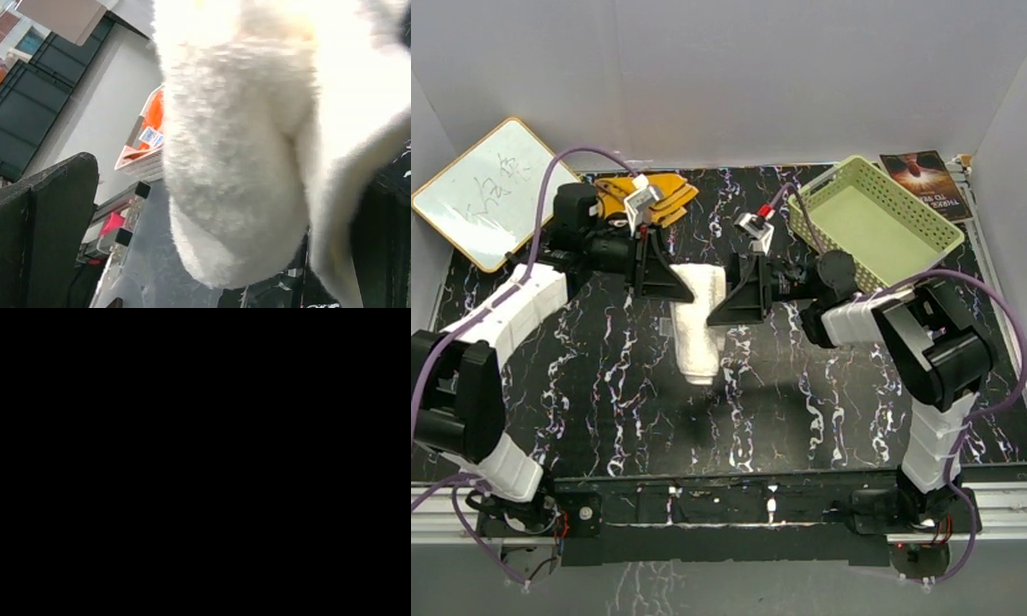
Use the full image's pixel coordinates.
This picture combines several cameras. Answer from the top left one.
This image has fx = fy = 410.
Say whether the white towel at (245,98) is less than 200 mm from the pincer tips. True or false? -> True
